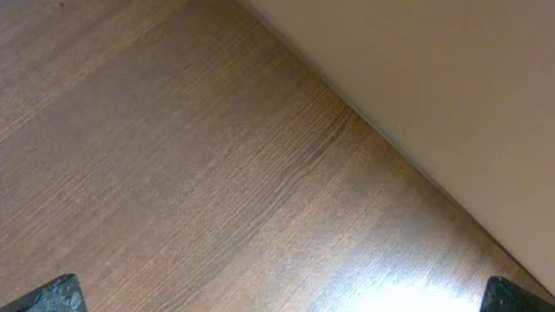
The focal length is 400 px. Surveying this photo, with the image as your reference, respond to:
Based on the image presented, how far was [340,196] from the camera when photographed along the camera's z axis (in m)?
0.50

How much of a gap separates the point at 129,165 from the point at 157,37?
6.68 inches

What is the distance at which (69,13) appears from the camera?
0.50 metres

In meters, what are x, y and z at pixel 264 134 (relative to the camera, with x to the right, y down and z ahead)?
(-0.016, -0.027, 0.503)

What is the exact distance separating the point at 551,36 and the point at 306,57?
0.29 metres

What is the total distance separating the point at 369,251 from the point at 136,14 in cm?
42.0

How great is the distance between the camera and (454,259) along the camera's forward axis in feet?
1.67

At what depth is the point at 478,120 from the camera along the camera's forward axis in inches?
15.70

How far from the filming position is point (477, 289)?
504 millimetres

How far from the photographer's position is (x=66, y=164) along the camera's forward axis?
0.45 meters

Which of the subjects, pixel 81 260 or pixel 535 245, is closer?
pixel 81 260

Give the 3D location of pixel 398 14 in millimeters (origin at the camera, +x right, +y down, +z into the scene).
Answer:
(115, -135, 377)

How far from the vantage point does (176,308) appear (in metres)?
0.43

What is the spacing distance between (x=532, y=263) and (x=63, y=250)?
0.55 m

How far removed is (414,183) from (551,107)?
213 millimetres

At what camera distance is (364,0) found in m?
0.39

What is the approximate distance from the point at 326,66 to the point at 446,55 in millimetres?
174

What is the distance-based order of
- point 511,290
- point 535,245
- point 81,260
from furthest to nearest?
point 535,245 > point 81,260 > point 511,290

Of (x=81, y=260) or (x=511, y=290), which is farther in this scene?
(x=81, y=260)

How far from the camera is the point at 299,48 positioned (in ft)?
1.74

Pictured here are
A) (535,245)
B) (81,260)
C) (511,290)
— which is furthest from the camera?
(535,245)

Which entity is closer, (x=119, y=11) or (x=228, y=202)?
(x=228, y=202)

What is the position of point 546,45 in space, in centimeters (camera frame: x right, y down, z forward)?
(20.5, -8.4, 29.9)
